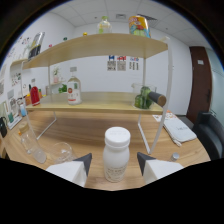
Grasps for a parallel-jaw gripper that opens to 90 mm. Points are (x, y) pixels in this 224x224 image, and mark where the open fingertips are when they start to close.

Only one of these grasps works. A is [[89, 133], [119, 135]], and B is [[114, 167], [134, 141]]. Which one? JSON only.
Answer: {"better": "B", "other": "slips"}

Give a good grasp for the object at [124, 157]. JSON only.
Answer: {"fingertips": [[98, 147], [135, 150]]}

